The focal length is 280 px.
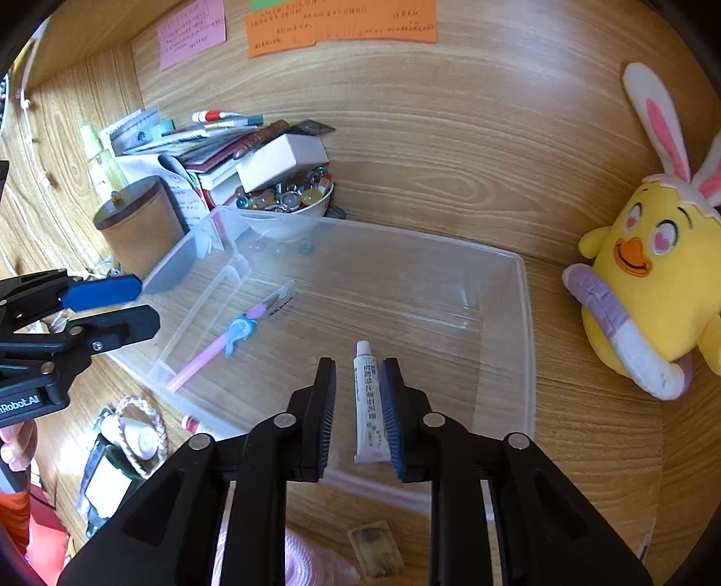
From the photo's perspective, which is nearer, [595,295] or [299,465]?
[299,465]

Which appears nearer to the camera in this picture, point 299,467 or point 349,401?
point 299,467

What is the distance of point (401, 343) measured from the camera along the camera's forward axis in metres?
0.21

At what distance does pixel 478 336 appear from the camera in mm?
208

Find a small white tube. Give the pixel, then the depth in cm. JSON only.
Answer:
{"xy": [370, 401], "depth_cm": 16.5}

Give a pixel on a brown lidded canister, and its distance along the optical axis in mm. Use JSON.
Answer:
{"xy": [140, 226], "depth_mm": 202}

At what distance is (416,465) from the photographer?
65 mm

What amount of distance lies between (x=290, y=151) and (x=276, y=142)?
0.02 metres

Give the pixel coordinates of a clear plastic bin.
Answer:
(523, 316)

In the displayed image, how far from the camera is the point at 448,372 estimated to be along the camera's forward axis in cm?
19.2

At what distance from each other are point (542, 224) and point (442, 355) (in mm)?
186

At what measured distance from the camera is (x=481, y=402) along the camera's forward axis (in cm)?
17.3

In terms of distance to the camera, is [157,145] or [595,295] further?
[157,145]

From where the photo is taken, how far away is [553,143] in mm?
178

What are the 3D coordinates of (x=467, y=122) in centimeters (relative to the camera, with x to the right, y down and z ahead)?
(10.3, -16.4, 20.5)

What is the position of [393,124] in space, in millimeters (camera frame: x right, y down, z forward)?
(37, -173, 233)

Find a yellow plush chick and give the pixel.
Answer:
[654, 280]

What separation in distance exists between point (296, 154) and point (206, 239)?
0.11m

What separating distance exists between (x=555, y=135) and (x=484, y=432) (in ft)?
0.85

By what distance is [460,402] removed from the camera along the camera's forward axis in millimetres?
176

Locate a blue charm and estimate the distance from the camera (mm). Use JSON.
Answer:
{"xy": [225, 345], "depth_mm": 203}

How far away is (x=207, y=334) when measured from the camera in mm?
225
